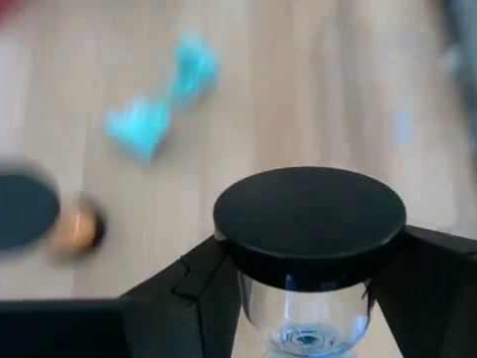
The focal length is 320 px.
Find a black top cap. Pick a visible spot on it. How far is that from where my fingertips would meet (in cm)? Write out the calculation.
Where the fingertips would meet: pixel (306, 233), depth ≈ 10.9 cm
Black top cap: pixel (311, 220), depth ≈ 7.9 cm
Ahead = object depth − fingertip depth = 7.9 − 10.9 = -3.0 cm
Right of the fingertips ≈ -0.2 cm
Down from the fingertips ≈ -0.8 cm
Distance = √(ahead² + right² + down²) = √((-3.0)² + (-0.2)² + (-0.8)²) = 3.1 cm
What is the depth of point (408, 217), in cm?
32.0
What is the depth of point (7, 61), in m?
0.276
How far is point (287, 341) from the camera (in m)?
0.080
